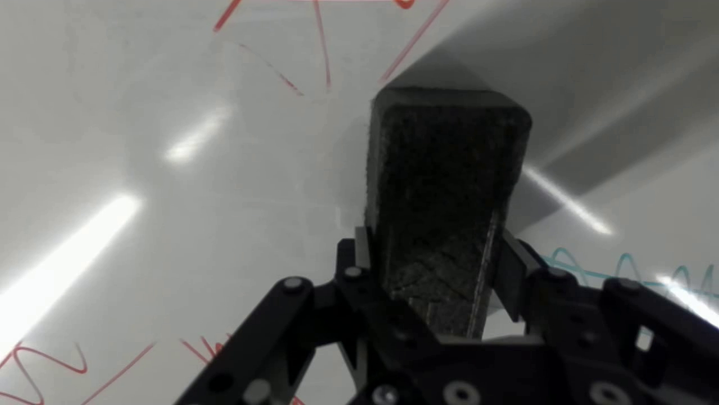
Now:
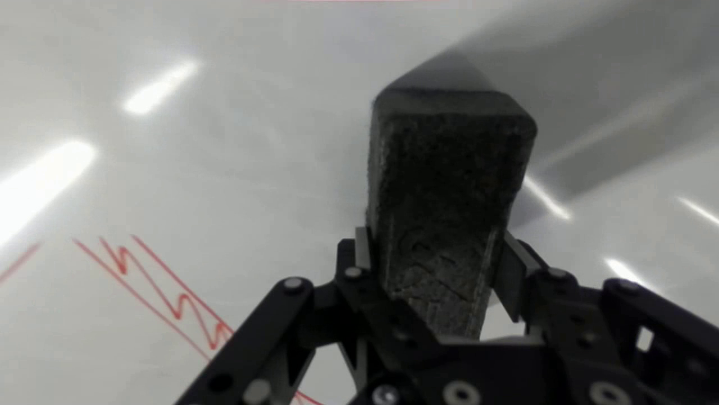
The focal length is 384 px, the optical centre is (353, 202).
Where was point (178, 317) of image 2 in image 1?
out of view
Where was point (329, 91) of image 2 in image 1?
hidden
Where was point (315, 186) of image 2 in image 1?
hidden
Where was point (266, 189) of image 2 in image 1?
hidden
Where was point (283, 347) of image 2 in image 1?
on the gripper
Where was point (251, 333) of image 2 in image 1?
on the gripper
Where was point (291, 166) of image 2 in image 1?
hidden
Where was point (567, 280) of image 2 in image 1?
on the gripper
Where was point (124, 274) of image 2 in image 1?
hidden
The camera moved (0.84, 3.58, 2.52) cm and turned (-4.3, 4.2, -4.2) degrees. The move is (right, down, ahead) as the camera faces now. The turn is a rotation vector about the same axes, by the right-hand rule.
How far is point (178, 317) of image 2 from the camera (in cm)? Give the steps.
In image 1: out of view, so can't triangulate
Depth by eye ≈ 19.0 cm
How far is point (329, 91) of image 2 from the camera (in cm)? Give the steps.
In image 1: hidden, so can't triangulate
Depth by eye ≈ 14.0 cm
